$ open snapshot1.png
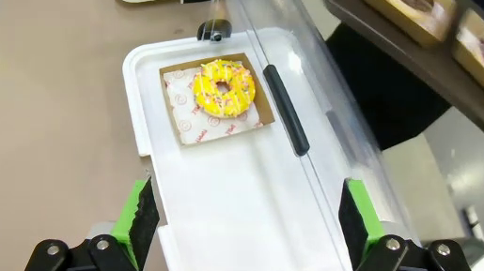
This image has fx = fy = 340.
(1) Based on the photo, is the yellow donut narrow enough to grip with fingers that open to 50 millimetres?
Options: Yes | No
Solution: No
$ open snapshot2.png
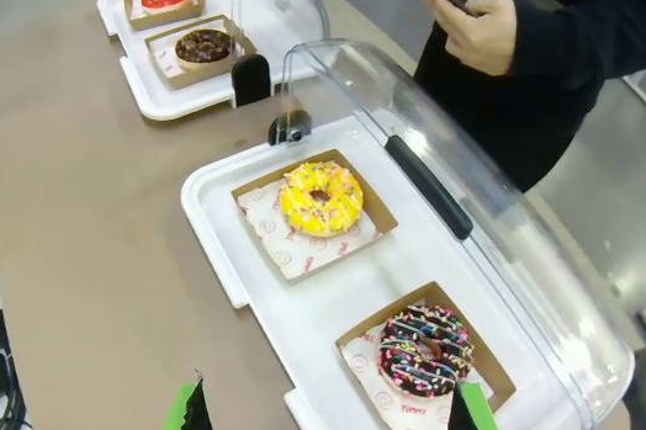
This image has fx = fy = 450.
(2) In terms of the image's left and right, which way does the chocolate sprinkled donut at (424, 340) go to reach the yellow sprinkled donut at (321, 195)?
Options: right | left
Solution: left
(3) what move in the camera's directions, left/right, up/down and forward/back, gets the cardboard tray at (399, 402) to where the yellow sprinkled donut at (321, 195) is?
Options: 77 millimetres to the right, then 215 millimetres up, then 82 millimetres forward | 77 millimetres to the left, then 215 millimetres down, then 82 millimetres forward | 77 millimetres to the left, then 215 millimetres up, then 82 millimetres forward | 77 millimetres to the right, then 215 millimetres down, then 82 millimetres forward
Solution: 77 millimetres to the left, then 215 millimetres up, then 82 millimetres forward
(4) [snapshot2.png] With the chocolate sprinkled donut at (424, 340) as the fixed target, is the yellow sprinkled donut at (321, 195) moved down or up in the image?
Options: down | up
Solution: down
